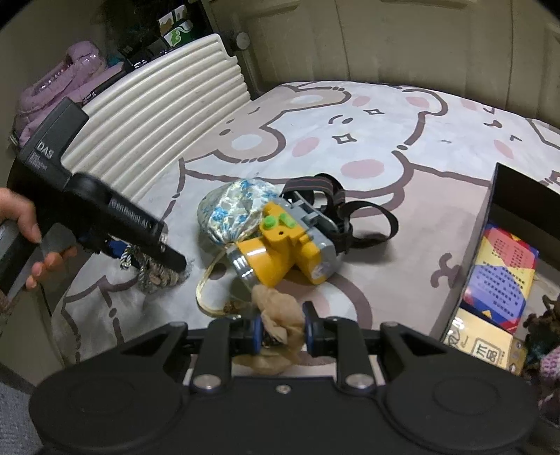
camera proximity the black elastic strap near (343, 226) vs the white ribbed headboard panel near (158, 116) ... black elastic strap
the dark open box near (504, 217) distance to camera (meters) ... 0.175
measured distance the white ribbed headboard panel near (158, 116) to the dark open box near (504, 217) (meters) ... 0.540
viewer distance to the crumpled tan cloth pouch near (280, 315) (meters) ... 0.115
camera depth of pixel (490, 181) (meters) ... 0.228
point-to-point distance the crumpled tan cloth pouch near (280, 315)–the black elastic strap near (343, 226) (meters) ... 0.098
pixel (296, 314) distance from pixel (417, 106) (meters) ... 0.419
